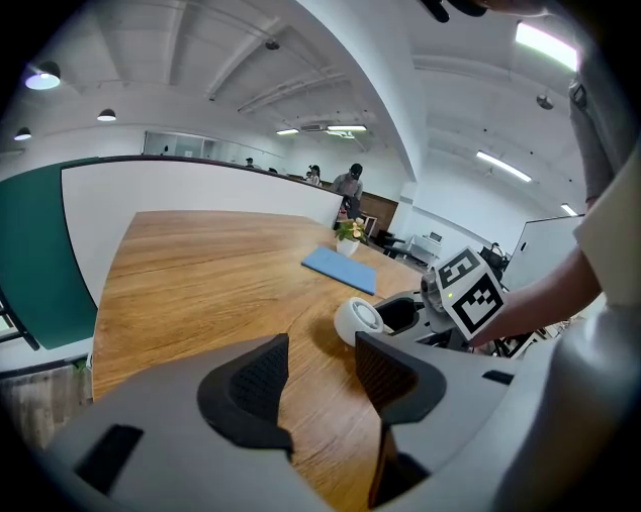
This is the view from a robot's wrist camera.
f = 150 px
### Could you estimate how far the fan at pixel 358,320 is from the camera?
19.1 cm

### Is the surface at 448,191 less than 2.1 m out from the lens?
No

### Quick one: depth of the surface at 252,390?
6.7 cm

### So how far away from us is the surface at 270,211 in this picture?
91.4 cm

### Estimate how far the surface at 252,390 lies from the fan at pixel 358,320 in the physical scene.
15.4 cm

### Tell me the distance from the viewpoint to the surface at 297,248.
51.1 cm

